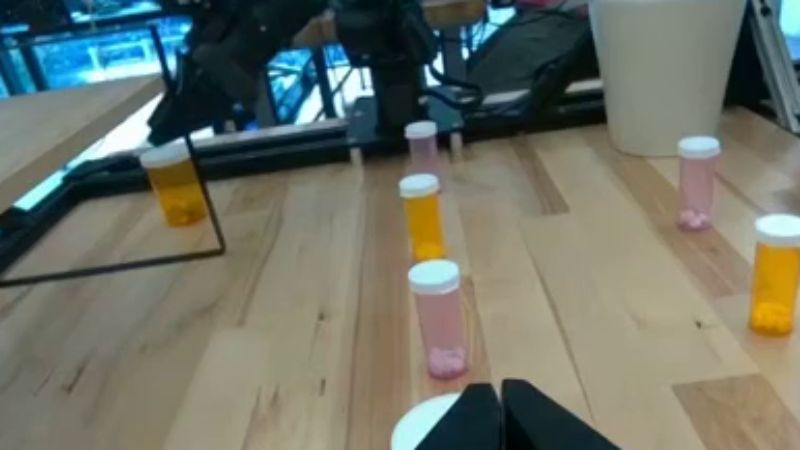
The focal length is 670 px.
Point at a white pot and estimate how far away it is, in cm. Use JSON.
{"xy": [666, 38], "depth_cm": 55.9}
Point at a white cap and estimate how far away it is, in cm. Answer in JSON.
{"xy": [782, 229], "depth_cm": 33.8}
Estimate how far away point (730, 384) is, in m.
0.334
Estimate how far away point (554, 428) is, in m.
0.086
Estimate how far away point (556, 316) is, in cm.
40.8
